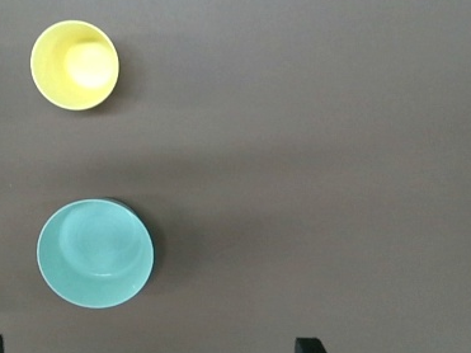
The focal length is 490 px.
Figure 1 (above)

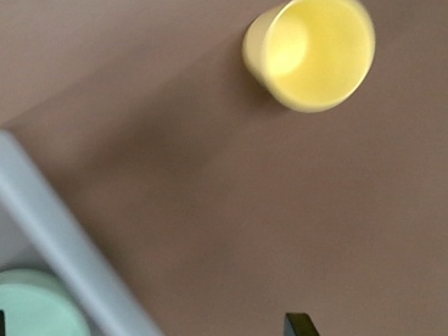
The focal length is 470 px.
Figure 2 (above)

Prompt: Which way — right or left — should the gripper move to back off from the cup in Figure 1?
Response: right

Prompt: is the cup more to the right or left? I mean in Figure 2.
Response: right

